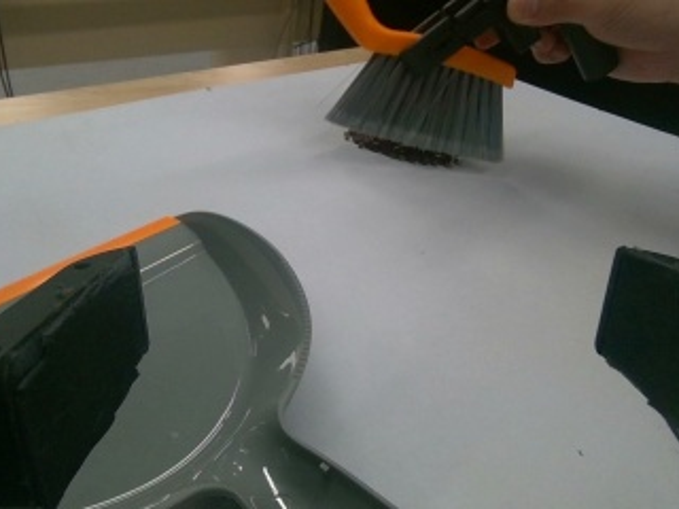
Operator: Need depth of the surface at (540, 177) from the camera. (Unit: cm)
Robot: 39.7 cm
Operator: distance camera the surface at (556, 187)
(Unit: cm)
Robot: 38.5 cm
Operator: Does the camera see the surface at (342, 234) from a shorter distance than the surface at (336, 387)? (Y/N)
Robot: N
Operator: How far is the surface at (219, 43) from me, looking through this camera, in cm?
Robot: 159.5 cm
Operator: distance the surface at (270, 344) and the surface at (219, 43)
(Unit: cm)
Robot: 164.2 cm
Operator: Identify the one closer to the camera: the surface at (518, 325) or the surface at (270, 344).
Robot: The surface at (270, 344)
